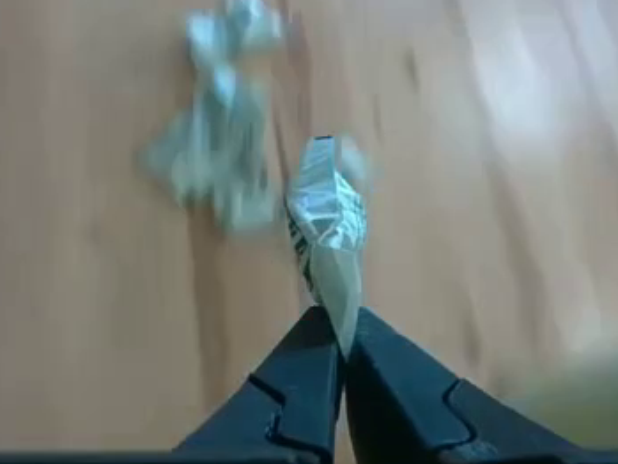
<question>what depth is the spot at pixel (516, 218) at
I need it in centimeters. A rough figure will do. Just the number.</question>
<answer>30</answer>
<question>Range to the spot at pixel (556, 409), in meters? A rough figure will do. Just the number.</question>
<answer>0.22</answer>
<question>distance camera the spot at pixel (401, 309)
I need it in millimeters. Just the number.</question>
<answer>253</answer>
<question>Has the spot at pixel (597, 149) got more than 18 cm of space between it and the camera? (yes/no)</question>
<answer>yes</answer>
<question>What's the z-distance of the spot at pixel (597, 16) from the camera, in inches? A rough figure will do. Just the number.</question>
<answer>16</answer>
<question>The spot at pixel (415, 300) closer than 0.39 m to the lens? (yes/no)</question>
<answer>yes</answer>
